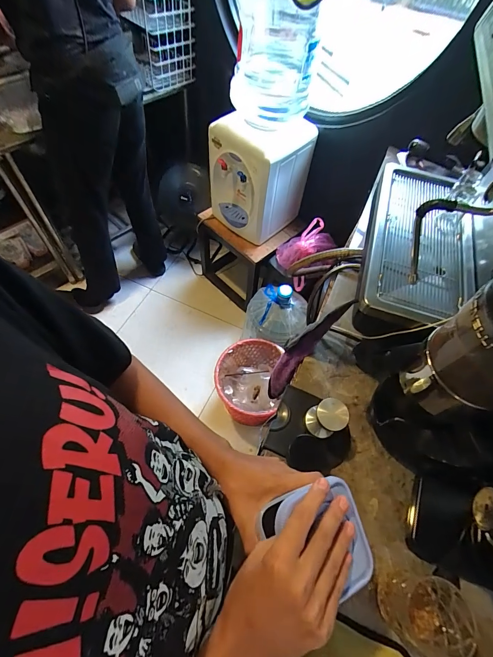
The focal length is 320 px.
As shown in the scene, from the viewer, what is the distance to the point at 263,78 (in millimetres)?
946

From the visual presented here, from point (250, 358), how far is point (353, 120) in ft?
3.212

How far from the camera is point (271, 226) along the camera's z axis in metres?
1.443

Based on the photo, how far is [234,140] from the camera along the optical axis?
1.113m

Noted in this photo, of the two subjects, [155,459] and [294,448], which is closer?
[155,459]

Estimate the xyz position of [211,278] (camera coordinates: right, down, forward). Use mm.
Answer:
(-205, -294, 1879)

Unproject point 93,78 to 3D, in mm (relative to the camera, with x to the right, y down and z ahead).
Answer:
(-437, -716, 914)

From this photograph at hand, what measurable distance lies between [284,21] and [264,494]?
3.877 feet

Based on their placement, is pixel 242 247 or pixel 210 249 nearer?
pixel 242 247

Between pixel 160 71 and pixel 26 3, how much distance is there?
0.566 m

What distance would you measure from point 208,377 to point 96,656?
1411 millimetres

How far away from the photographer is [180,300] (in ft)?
6.059

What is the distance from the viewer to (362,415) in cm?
60.9

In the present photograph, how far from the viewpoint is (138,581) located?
0.202 m

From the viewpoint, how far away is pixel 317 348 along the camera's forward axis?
66.8 centimetres

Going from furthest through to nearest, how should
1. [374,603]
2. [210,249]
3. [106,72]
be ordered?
[210,249] > [106,72] > [374,603]

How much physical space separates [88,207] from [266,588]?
1557mm

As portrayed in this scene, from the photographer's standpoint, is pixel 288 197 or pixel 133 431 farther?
pixel 288 197

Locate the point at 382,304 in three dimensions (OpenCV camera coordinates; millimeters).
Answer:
(218, -39, 512)

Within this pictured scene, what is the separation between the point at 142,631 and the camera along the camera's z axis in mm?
201

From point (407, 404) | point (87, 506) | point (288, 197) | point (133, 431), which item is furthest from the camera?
point (288, 197)

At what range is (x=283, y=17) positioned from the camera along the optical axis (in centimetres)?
86.5

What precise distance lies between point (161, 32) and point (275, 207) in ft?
2.430
